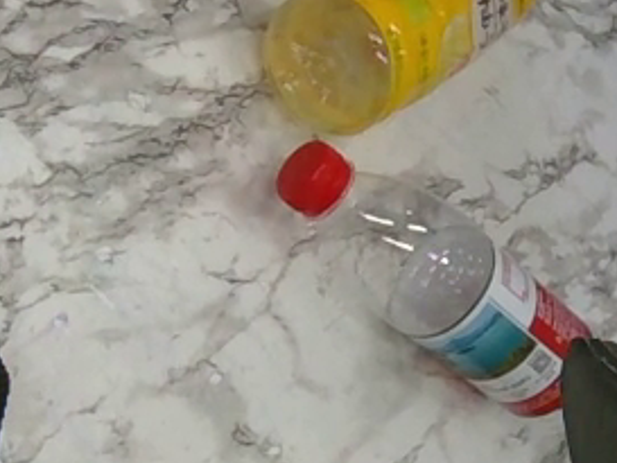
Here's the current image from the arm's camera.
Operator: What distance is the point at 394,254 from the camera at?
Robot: 505 mm
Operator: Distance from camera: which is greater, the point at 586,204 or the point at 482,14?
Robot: the point at 586,204
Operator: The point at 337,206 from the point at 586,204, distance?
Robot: 259 mm
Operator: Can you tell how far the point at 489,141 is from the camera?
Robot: 576 mm
